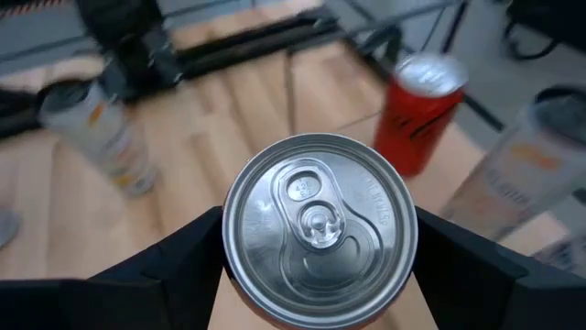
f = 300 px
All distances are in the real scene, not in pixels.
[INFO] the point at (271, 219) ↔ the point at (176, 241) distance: 2.5 cm
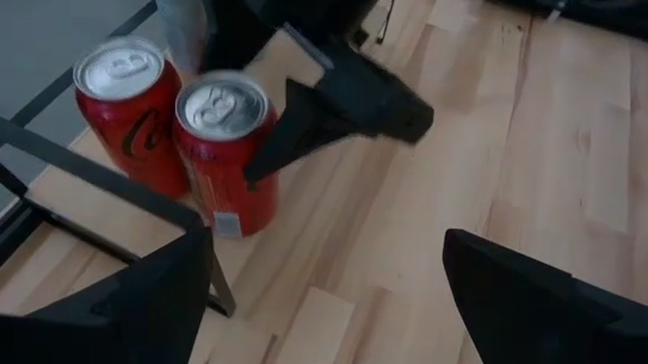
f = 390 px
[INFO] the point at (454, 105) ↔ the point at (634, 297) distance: 26.2 cm
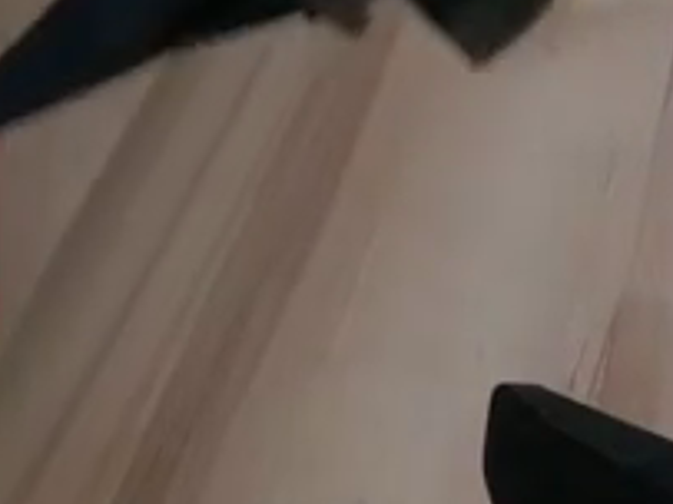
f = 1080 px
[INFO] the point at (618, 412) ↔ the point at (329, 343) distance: 10.3 cm
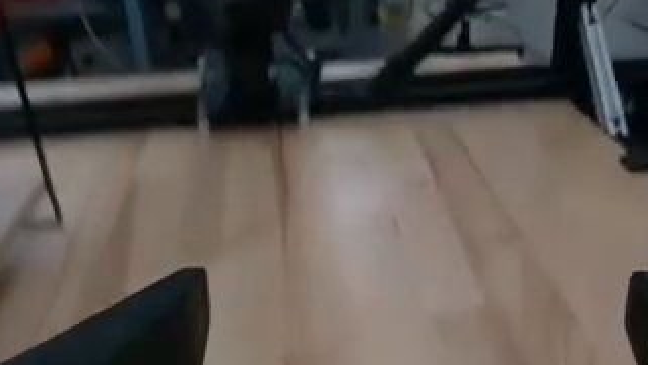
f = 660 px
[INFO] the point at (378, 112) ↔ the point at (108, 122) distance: 29.9 cm
